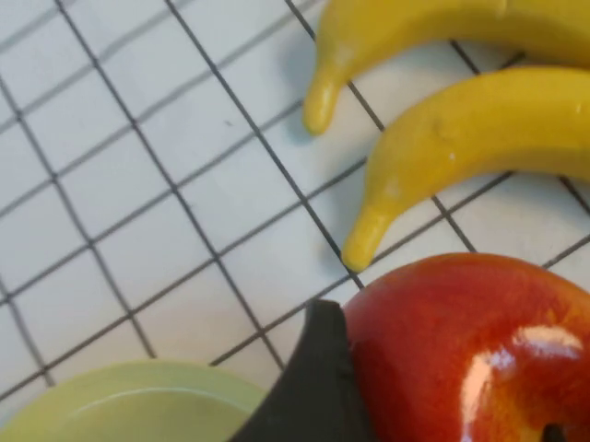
Is the surface at (450,111) nearer the camera than the surface at (51,316), or is it the reverse? Format: JSON

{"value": "surface at (450,111)"}

Is the surface at (451,269) nearer the camera than the surface at (547,205), or is it the reverse? Format: JSON

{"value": "surface at (451,269)"}

Is the surface at (478,273) nearer the camera than the surface at (42,338), or is it the reverse? Format: JSON

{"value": "surface at (478,273)"}

How far apart are the surface at (478,273) and the surface at (163,204) in real space, point to point? (in metres) Format: JSON

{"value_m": 0.201}

What depth does the camera see the surface at (163,204) at? (in metres) Format: JSON

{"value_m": 0.272}

Distance from the surface at (42,338) to the surface at (51,316)? (in metres) Format: JSON

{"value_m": 0.011}

